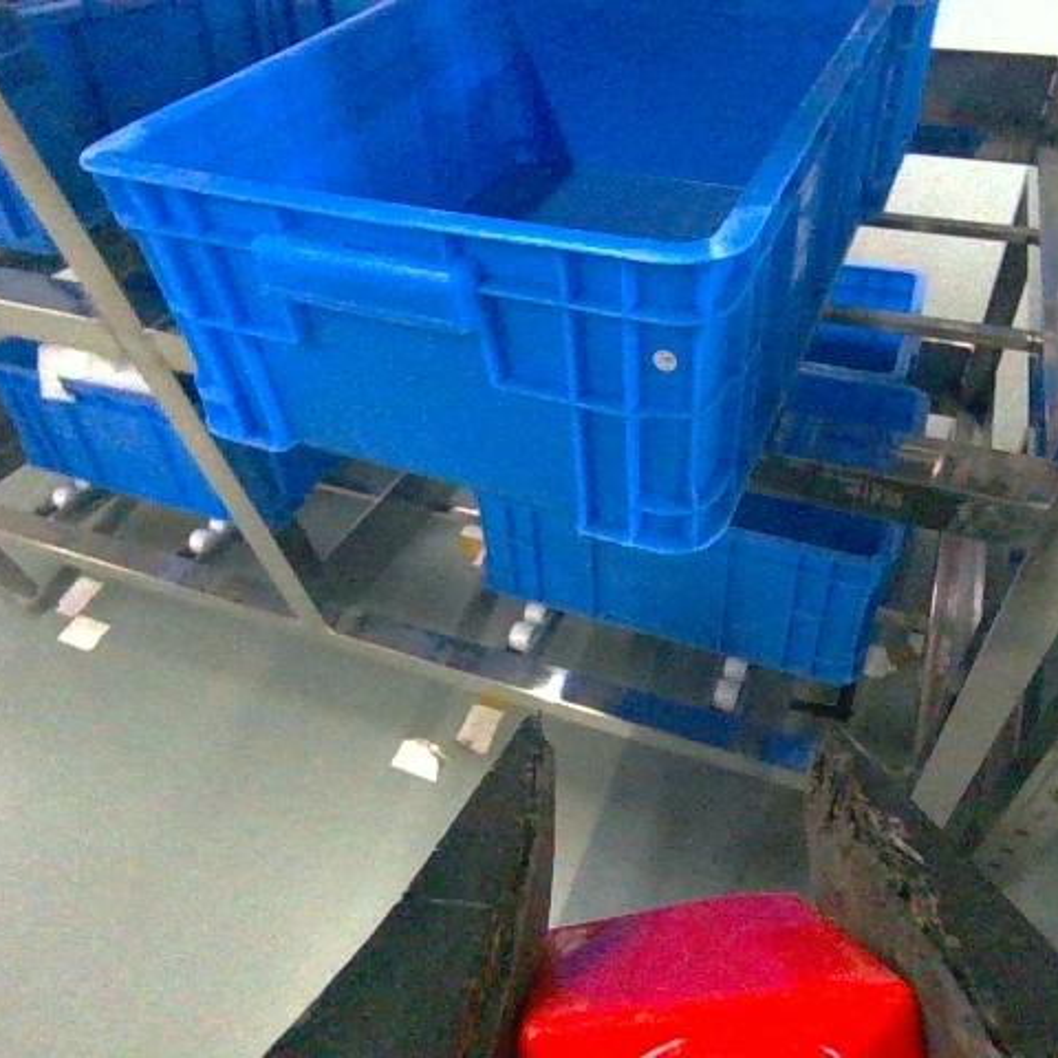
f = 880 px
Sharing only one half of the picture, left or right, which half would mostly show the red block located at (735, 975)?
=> right
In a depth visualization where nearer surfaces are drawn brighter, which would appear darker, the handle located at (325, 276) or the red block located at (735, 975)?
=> the handle
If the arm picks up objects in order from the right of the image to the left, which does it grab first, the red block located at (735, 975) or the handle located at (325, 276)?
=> the red block
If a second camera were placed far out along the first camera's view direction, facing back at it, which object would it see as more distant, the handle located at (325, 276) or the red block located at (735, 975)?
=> the red block
